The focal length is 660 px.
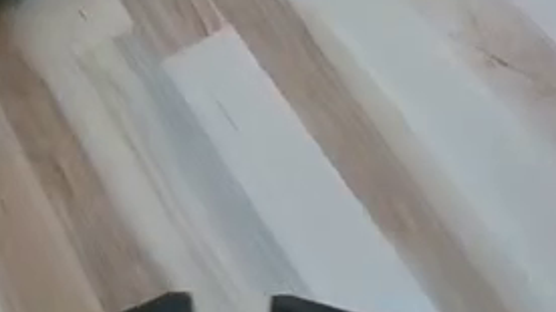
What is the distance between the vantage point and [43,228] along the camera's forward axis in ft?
0.979

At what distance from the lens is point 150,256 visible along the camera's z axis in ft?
0.966

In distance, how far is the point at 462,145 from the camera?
321mm

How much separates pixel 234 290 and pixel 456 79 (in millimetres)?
149

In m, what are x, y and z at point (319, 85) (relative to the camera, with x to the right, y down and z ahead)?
(0.019, -0.034, 0.333)

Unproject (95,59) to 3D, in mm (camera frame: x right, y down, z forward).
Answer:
(-96, -51, 337)

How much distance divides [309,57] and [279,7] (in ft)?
0.111

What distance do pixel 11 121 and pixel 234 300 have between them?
0.147m

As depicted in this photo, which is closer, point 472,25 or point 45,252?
point 45,252

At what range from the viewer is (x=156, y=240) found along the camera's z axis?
298 millimetres

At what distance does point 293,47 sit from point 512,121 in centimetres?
10.9

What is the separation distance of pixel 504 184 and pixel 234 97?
131 millimetres

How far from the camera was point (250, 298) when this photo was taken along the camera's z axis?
0.288 metres

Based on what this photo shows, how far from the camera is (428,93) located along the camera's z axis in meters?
0.332

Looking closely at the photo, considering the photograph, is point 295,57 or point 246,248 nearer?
point 246,248

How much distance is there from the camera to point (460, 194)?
0.312 metres

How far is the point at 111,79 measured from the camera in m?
0.332

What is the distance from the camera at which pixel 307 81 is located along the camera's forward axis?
0.334m

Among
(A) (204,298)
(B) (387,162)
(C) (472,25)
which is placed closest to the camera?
(A) (204,298)

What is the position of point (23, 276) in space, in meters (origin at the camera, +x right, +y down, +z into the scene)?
(-0.119, 0.056, 0.289)

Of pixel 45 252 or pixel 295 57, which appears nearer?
pixel 45 252

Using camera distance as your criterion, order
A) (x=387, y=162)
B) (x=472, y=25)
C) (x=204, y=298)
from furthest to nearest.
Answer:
(x=472, y=25), (x=387, y=162), (x=204, y=298)

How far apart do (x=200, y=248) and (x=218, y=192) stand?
29 mm
